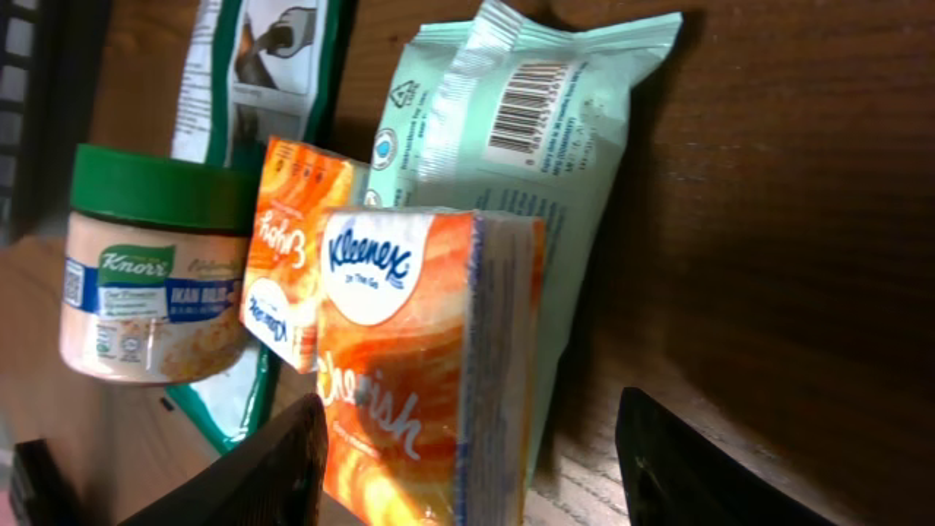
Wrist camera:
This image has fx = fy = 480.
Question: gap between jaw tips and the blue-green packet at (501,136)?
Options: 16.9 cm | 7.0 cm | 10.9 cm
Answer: 7.0 cm

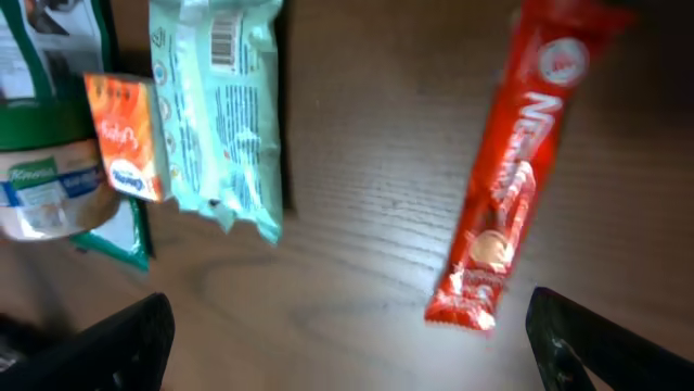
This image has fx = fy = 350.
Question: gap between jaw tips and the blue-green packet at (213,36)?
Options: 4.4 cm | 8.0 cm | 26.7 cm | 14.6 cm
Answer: 14.6 cm

